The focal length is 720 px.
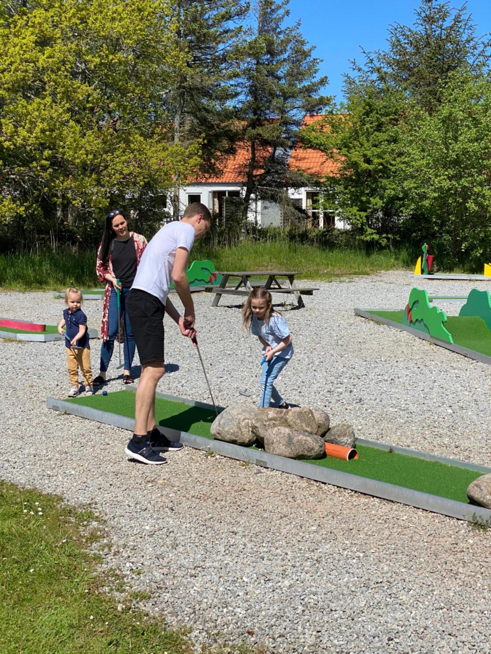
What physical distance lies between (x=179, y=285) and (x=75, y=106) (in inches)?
588

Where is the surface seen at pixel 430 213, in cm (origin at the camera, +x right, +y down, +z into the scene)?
(600, -368, 2328)

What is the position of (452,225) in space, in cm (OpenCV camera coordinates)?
(697, -341, 2416)

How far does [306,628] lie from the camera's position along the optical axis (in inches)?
125

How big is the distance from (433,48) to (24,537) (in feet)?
106

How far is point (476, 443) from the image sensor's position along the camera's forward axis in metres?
5.86

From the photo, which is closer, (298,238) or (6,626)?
(6,626)

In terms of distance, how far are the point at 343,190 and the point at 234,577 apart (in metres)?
22.6

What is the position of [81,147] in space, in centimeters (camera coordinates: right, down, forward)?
(-394, -430, 1722)

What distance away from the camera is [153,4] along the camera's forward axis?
18359 millimetres

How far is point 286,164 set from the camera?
95.6 feet

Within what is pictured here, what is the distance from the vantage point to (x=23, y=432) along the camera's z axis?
6.08 m

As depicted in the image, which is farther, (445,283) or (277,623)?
(445,283)

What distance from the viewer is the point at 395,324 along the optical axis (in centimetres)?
1152

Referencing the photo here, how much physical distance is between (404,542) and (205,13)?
82.3 feet

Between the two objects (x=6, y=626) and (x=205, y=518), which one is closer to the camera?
(x=6, y=626)

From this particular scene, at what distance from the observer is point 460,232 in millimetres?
23328

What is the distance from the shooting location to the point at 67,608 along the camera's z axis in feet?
10.8

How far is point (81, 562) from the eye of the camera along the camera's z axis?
374cm

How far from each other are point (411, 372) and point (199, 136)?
1968 cm

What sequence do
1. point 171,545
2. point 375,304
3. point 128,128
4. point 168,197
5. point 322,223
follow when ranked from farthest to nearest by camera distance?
point 322,223, point 168,197, point 128,128, point 375,304, point 171,545

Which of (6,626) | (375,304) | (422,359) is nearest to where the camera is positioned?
(6,626)

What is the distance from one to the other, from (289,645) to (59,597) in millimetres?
1109
